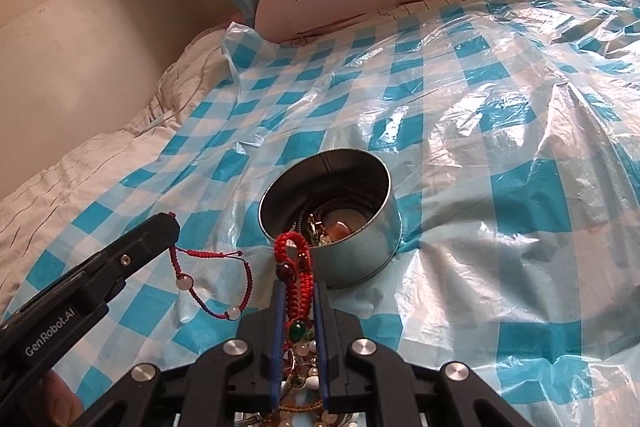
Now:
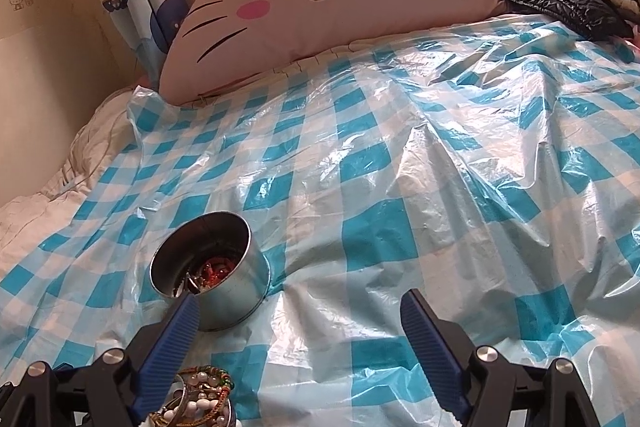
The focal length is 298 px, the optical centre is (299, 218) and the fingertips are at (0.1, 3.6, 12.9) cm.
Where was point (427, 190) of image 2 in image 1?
[579, 156]
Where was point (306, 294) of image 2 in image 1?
[449, 257]
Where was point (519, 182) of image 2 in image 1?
out of view
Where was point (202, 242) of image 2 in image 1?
[319, 182]
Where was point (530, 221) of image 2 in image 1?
out of view
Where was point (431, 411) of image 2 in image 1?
[576, 417]
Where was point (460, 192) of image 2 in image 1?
[613, 165]
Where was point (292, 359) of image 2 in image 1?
[431, 336]
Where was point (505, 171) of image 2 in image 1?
out of view
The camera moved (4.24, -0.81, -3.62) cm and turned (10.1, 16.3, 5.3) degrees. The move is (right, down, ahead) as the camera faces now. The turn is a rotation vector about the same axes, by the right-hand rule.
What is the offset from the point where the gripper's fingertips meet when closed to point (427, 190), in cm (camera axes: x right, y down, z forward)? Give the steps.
Same point in image 1: (579, 156)
Lens distortion: too large to triangulate
Estimated depth ≈ 22.9 cm
Right of the camera ≈ 10.6 cm
Down from the camera ≈ -2.3 cm
From the fingertips = (right, down, depth) - fingertips = (10.6, -2.3, 22.9) - (0.1, 3.6, 12.9) = (10.5, -5.9, 10.0) cm
If I closed now, would that point be between the fingertips? no
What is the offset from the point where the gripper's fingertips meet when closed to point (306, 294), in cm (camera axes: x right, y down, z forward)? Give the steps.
Same point in image 1: (449, 257)
Lens distortion: too large to triangulate
Estimated depth ≈ 22.2 cm
Right of the camera ≈ 0.6 cm
Down from the camera ≈ 5.8 cm
From the fingertips = (right, down, depth) - fingertips = (0.6, 5.8, 22.2) - (0.1, 3.6, 12.9) = (0.5, 2.2, 9.3) cm
If I closed now, would that point be between the fingertips? no
